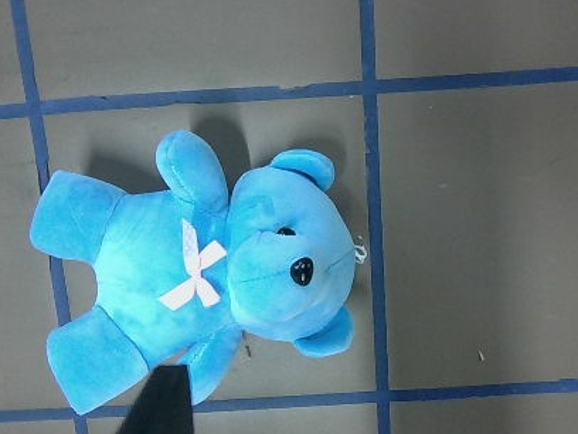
Prompt: distance the point at (537, 175) and the point at (452, 46)
Use centimetres. Round it. Digits only.
Response: 11

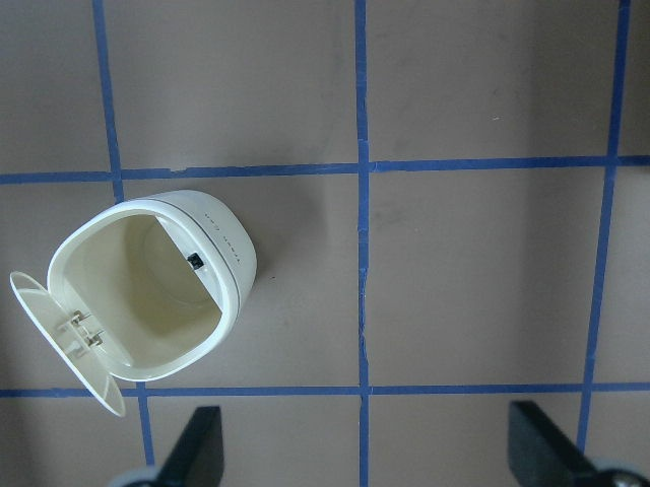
Prompt: distance the point at (108, 228) and the point at (239, 373)
Use centimetres. Round it. Digits only.
Response: 21

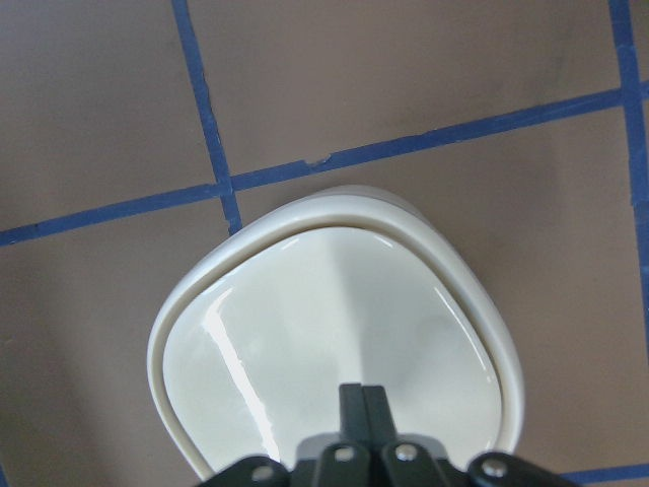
Prompt: distance the point at (63, 33) and the point at (542, 461)
Use centimetres. Round it. Digits only.
Response: 41

